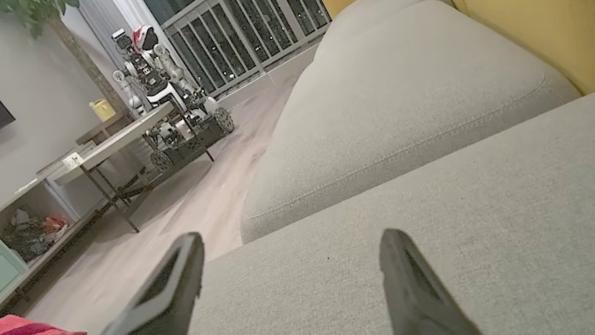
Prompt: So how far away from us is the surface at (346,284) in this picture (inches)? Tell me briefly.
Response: The distance between the lens and the surface at (346,284) is 13.7 inches.

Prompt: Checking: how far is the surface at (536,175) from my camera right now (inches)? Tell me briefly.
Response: The camera is separated from the surface at (536,175) by 13.7 inches.

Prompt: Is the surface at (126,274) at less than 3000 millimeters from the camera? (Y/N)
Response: Y.

